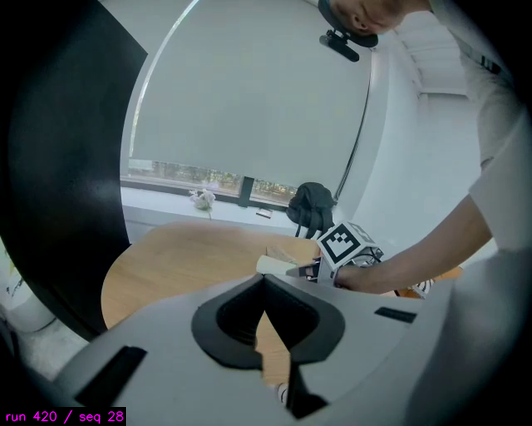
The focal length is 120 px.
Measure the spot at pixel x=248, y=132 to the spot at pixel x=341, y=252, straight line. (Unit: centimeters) 81.0 cm
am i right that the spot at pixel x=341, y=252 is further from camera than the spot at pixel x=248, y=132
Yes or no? no
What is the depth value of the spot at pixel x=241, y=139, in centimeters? 71.5 cm
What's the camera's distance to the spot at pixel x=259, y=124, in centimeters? 69.6 cm
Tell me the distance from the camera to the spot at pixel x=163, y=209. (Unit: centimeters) 57.9 cm
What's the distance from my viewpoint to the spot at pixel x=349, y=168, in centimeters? 102.4 cm
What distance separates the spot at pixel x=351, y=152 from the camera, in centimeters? 96.2 cm
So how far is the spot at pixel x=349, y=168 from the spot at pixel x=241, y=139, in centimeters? 102.0 cm
